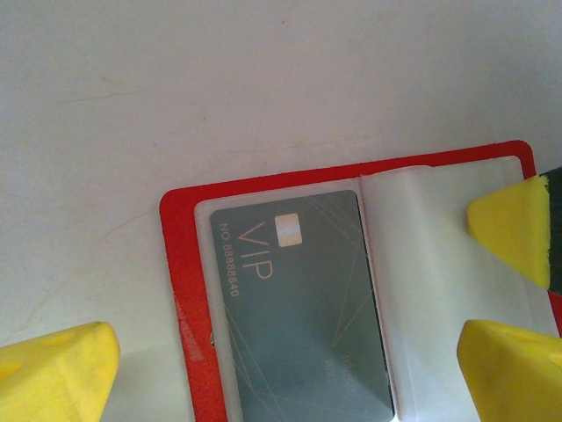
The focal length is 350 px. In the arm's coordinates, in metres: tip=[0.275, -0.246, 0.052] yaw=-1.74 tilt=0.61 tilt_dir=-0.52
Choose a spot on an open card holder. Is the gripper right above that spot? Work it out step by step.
Open card holder: at (180, 264)
Going straight down, the gripper lands at: (268, 319)
Gap right in the image ≈ -0.031 m
Gap up in the image ≈ 0.019 m
Image right, in the arm's axes = (cos(yaw), sin(yaw)) = (cos(-1.74), sin(-1.74)) = (-0.168, -0.986)
Image up, in the arm's axes = (-sin(yaw), cos(yaw)) = (0.986, -0.168)
Move = gap right × image right + gap up × image up = -0.031 × (-0.168, -0.986) + 0.019 × (0.986, -0.168) = (0.024, 0.027) m
Goal = tip + move = (0.275, -0.246) + (0.024, 0.027) = (0.299, -0.219) m
Length of the move = √(0.024² + 0.027²) = 0.036 m
Lined up (within 0.02 m)? 0.036 ≥ 0.02, so no
